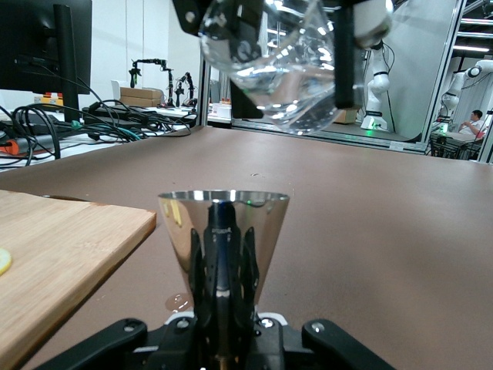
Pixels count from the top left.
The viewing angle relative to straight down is 74 deg.
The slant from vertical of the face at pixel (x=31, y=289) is 88 deg.
